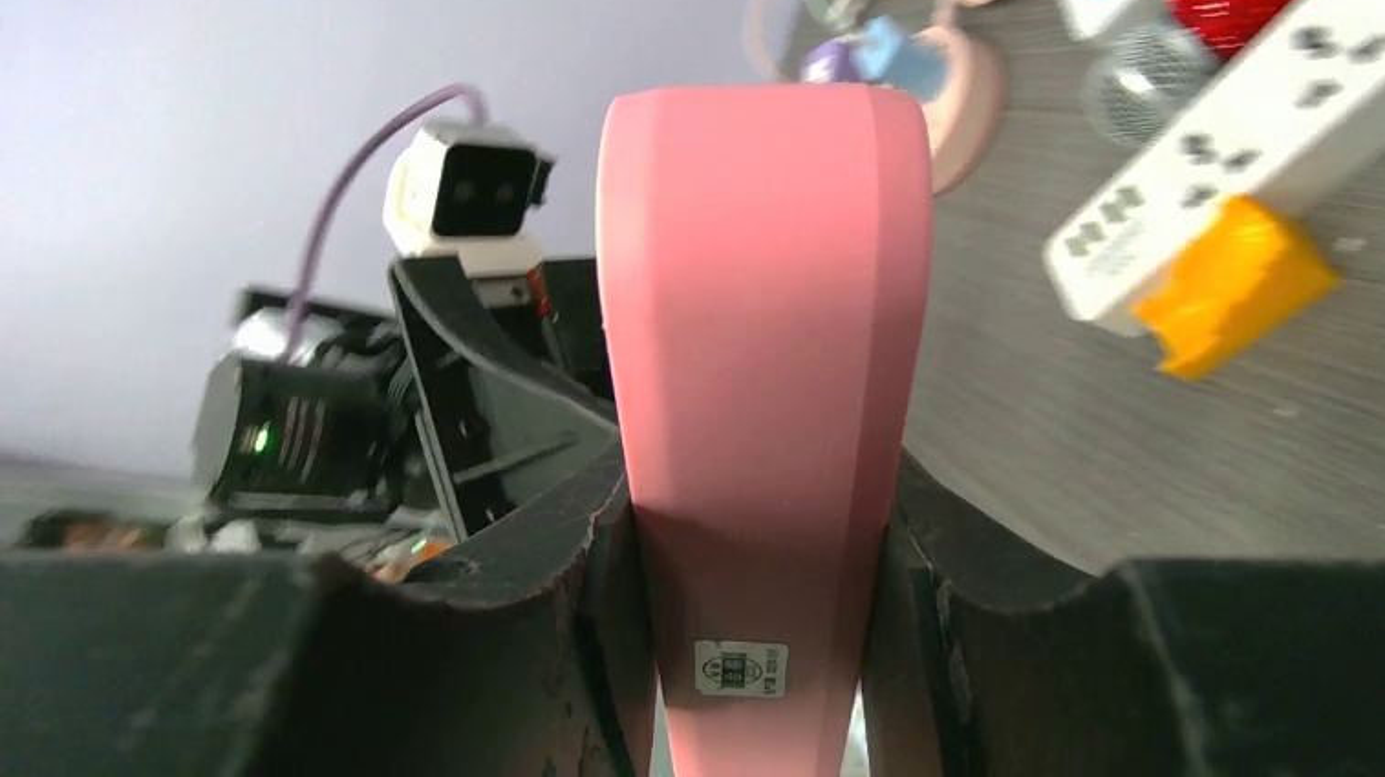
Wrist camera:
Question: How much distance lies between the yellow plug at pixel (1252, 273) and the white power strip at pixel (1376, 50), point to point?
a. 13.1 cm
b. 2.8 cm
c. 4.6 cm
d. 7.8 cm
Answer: d. 7.8 cm

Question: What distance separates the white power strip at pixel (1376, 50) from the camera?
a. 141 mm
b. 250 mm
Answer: b. 250 mm

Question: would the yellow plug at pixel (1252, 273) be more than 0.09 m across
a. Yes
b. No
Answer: b. No

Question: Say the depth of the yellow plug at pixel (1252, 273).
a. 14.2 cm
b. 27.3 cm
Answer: b. 27.3 cm

